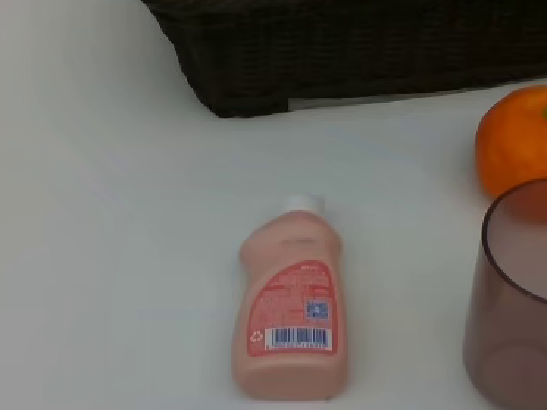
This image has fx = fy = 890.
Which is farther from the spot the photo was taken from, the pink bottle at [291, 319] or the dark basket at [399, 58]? the dark basket
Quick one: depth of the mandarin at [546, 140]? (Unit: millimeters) approx. 458 mm
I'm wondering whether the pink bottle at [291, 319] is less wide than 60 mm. yes
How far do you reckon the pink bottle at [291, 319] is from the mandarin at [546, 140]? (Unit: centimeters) approx. 16.4 cm
